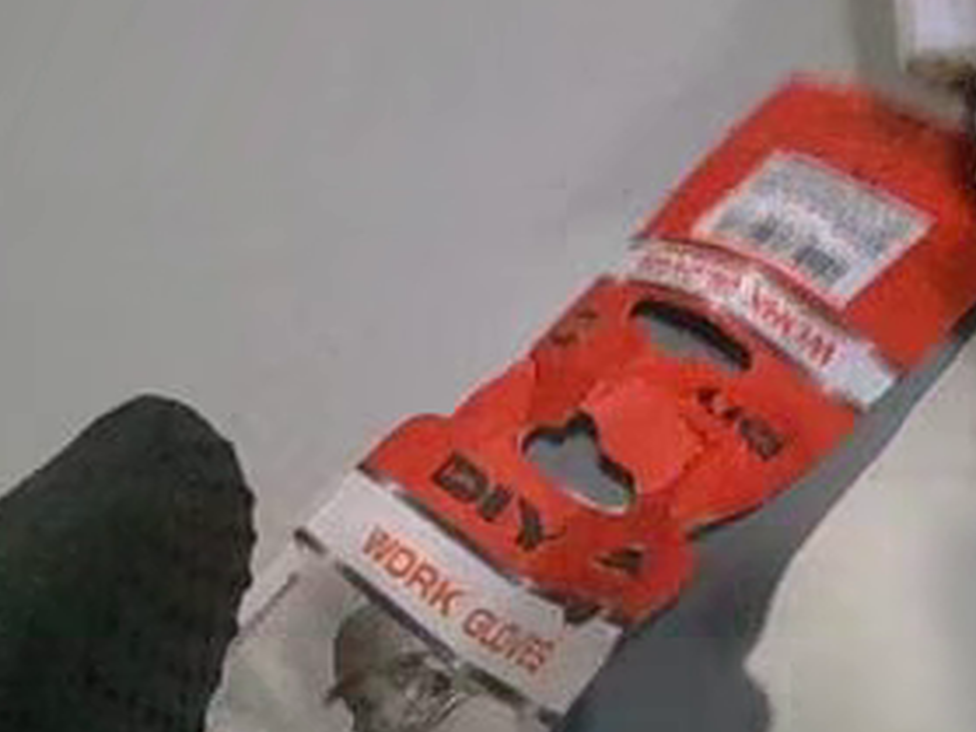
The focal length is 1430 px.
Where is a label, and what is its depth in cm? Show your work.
Position in the image: (491, 621)
Edge pixels: (430, 633), (475, 558)
Span in pixels = sqrt((475 - 430)**2 + (633 - 558)**2) = 87 px
True span ~ 1.0 cm
Distance from the camera = focal length * true span / span in pixels = 1430 * 1.0 / 87 = 16.4 cm
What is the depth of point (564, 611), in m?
0.17
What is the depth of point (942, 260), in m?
0.18
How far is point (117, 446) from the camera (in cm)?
9.3
